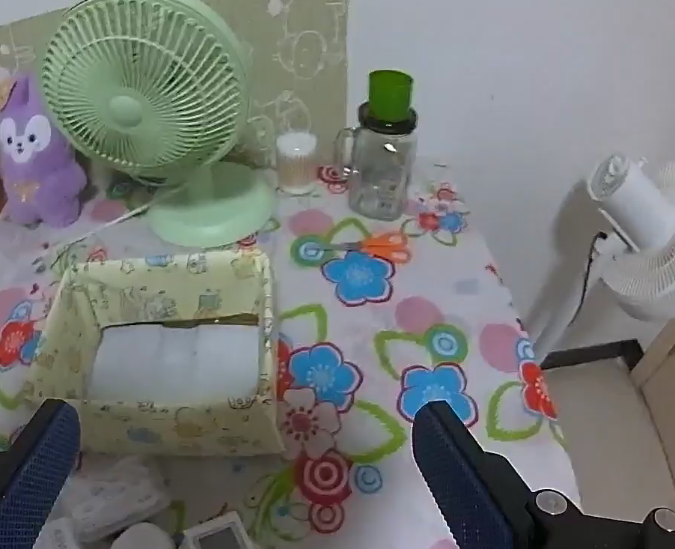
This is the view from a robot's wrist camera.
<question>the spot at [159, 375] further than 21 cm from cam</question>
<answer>Yes.</answer>
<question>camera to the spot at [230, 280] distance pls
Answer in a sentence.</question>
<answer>In this image, the depth of the spot at [230, 280] is roughly 43.0 cm.</answer>
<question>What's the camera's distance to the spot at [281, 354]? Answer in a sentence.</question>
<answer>Measured from the camera, the spot at [281, 354] is 44.2 cm away.</answer>
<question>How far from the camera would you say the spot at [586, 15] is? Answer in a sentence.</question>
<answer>The spot at [586, 15] lies at roughly 61.1 cm from the camera.</answer>
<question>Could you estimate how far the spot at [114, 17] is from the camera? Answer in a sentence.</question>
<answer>The depth of the spot at [114, 17] is 30.2 cm.</answer>
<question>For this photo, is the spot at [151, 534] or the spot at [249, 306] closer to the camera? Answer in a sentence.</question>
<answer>Looking at the spot at [151, 534] and the spot at [249, 306], what sits nearer the lens is the spot at [151, 534].</answer>
